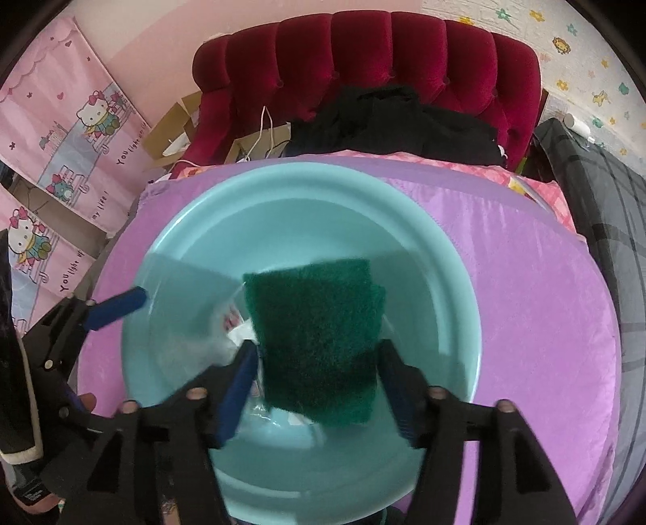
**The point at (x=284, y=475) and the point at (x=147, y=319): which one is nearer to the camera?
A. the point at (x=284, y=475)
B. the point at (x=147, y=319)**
A

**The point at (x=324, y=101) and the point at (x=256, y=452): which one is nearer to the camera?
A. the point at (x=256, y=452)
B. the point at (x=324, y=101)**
A

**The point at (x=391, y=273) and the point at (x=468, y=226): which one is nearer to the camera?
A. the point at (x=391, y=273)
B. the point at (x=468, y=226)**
A

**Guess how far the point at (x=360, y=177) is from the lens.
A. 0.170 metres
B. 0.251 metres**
A

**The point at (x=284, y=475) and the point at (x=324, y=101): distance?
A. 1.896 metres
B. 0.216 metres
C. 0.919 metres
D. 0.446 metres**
C

